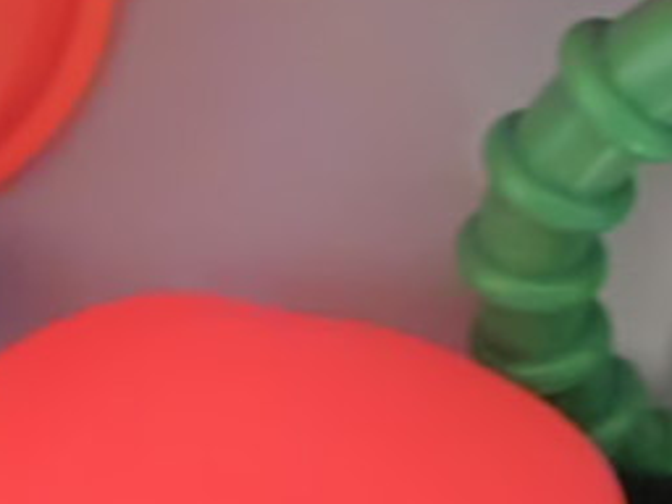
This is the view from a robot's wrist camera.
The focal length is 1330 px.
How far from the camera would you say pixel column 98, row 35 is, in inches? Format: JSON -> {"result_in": 4.1}
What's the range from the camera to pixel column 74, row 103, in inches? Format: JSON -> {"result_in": 4.1}
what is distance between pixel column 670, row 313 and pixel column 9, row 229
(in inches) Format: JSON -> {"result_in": 2.2}
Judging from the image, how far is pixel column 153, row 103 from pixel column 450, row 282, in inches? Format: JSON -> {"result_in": 1.2}
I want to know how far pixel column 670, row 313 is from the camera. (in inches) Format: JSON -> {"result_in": 4.4}
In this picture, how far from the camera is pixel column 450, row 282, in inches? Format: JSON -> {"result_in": 4.5}
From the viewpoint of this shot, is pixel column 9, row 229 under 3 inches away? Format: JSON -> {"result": false}
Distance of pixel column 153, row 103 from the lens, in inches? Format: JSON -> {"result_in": 4.2}
